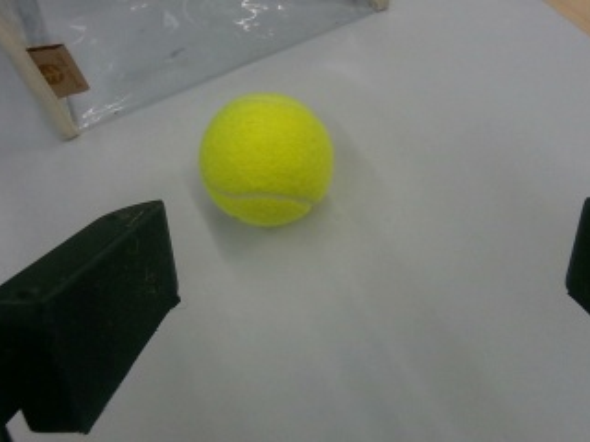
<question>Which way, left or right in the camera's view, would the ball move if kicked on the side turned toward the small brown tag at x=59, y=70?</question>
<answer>right</answer>
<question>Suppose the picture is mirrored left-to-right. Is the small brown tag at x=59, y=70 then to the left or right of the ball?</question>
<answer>right</answer>
